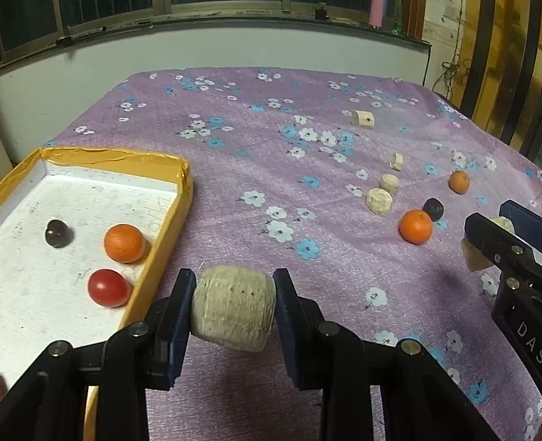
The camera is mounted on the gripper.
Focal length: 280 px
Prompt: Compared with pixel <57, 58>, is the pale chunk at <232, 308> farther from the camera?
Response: no

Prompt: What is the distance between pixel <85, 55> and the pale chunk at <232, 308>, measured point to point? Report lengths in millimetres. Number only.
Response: 1506

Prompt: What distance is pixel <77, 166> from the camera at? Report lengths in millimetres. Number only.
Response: 262

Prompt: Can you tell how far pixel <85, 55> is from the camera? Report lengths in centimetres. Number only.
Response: 97.2

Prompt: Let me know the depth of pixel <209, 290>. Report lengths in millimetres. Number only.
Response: 97

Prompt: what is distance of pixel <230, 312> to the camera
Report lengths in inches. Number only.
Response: 3.7

